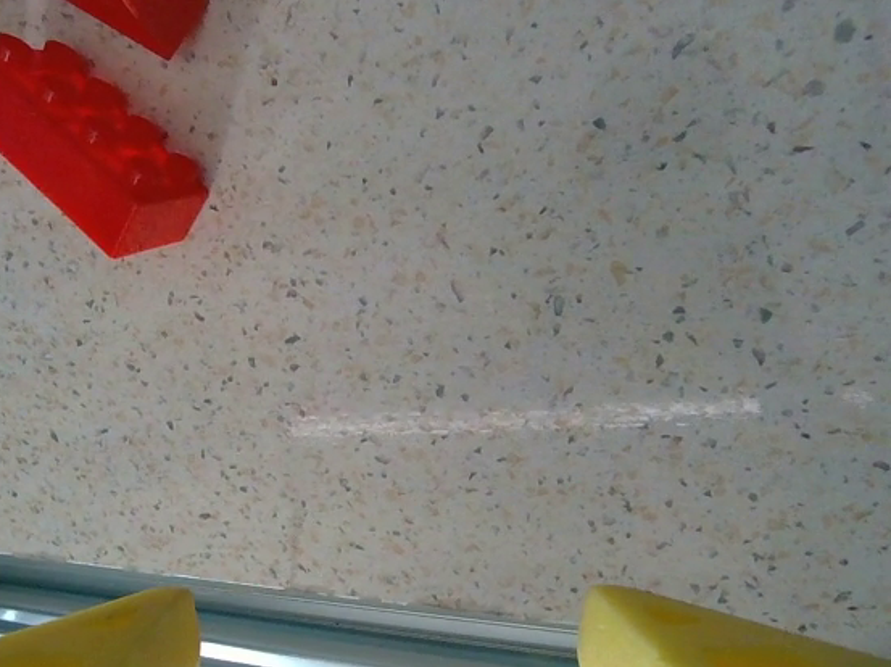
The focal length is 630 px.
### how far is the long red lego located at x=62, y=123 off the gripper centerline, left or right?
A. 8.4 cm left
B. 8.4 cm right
A. 8.4 cm left

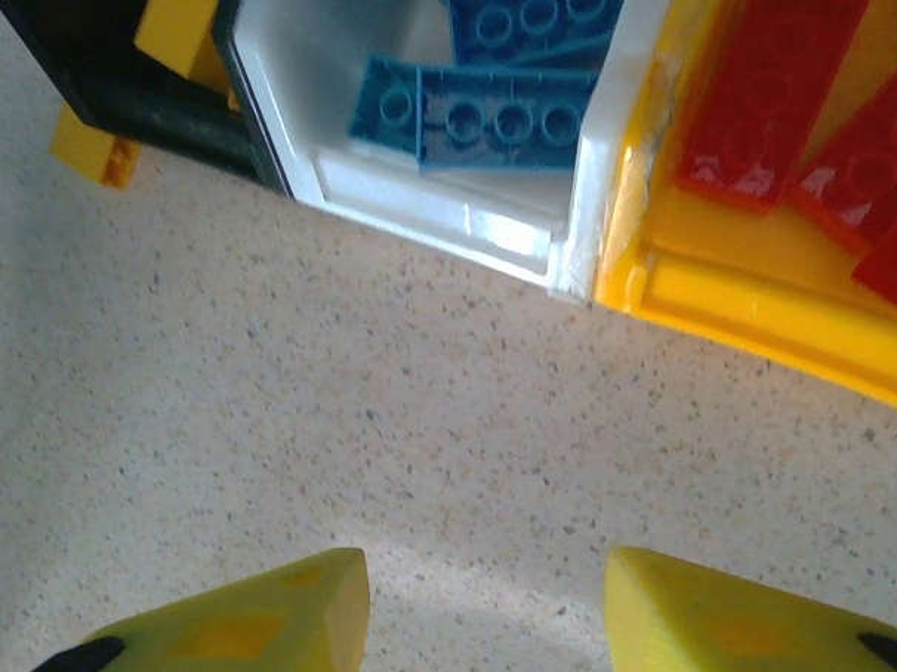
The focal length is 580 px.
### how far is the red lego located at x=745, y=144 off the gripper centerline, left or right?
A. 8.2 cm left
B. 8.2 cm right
B. 8.2 cm right

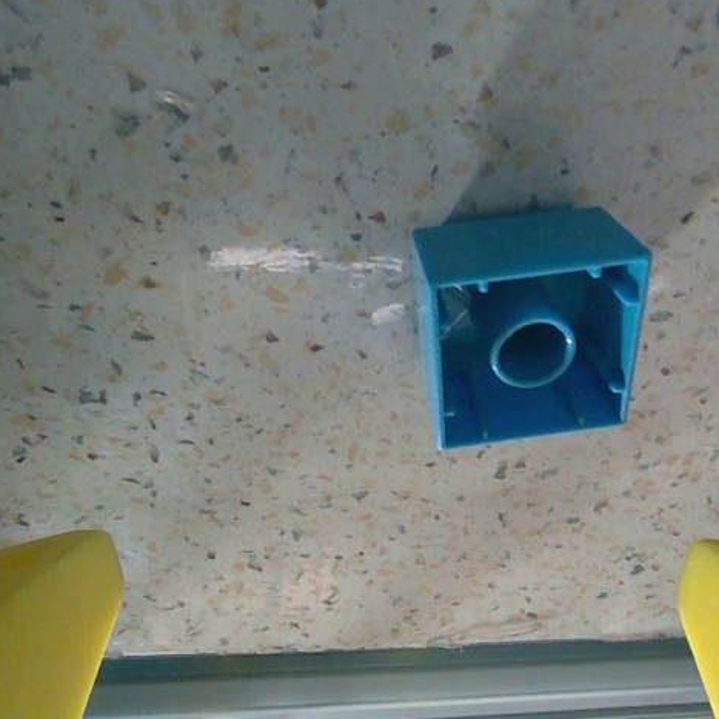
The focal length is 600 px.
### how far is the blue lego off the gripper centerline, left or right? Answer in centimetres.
2.0 cm right

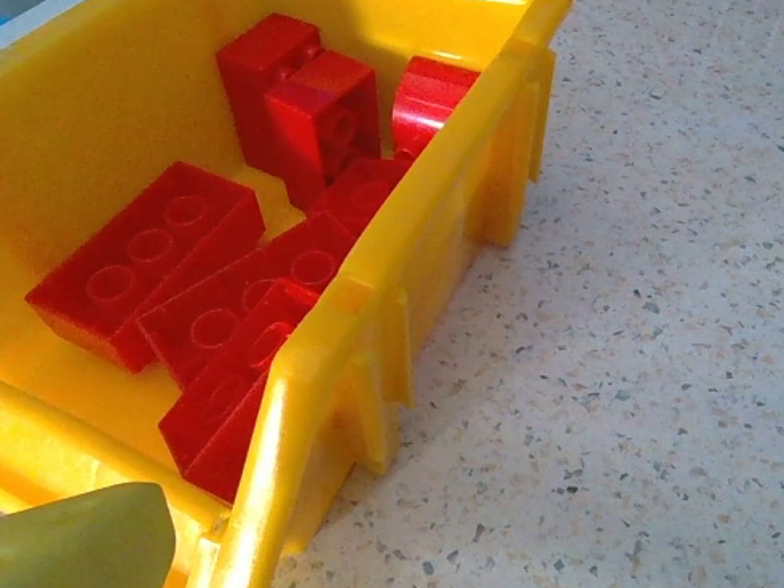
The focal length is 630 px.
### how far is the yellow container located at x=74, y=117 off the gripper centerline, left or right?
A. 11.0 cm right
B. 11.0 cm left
B. 11.0 cm left

